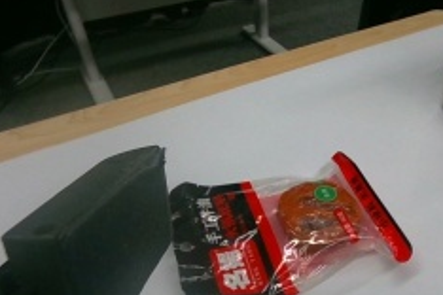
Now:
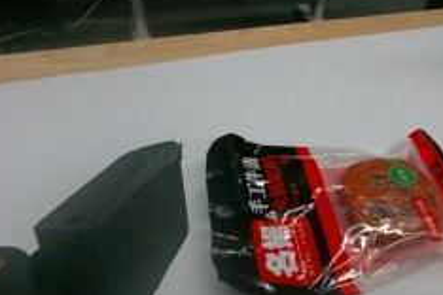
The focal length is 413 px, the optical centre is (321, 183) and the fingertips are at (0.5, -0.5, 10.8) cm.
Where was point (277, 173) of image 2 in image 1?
[226, 208]
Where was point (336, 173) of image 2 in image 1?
[273, 200]
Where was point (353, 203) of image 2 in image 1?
[287, 223]
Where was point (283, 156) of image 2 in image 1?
[229, 192]
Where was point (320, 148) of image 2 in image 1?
[261, 180]
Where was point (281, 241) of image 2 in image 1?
[235, 263]
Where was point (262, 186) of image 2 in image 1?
[215, 221]
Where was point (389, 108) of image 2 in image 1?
[318, 133]
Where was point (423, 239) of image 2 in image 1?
[344, 242]
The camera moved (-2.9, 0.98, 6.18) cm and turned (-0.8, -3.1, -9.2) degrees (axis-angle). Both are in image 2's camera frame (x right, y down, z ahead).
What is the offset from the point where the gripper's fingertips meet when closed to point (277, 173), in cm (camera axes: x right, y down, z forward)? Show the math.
Match in image 1: (226, 208)
Lens distortion: small
Corrected for the turn = (226, 208) rotated by (0.8, 3.1, 9.2) degrees = (247, 188)
Shift in x = 247 - 277 = -30 px
Pixels from centre = 247 - 321 = -74 px
Depth = (focal length * move right - pixels from centre * move ahead) / shift = (413 * (-2.9) - (-74) * 6.18) / (-30) = (-1197.7 - (-457.32)) / (-30) = -740.38 / (-30) = 24.7 cm
Right of the camera = (x - centre x) * depth / focal length = (277 - 321) * 24.7 / 413 = -2.6 cm
Down from the camera = (y - centre y) * depth / focal length = (173 - 183) * 24.7 / 413 = -0.6 cm
Offset = (right, down, depth) - fingertips = (-2.6, -0.6, 24.7) - (0.5, -0.5, 10.8) = (-3.1, -0.1, 13.9) cm
Between the fingers? no
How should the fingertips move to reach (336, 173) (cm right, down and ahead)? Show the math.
Match in image 1: (273, 200)
Lens distortion: small
Corrected for the turn = (273, 200) rotated by (0.8, 3.1, 9.2) degrees = (294, 188)
Shift in x = 294 - 336 = -42 px
Pixels from centre = 294 - 321 = -27 px
Depth = (focal length * move right - pixels from centre * move ahead) / shift = (413 * (-2.9) - (-27) * 6.18) / (-42) = (-1197.7 - (-166.86)) / (-42) = -1030.84 / (-42) = 24.5 cm
Right of the camera = (x - centre x) * depth / focal length = (336 - 321) * 24.5 / 413 = 0.9 cm
Down from the camera = (y - centre y) * depth / focal length = (173 - 183) * 24.5 / 413 = -0.6 cm
Offset = (right, down, depth) - fingertips = (0.9, -0.6, 24.5) - (0.5, -0.5, 10.8) = (0.4, -0.1, 13.7) cm
Between the fingers? no
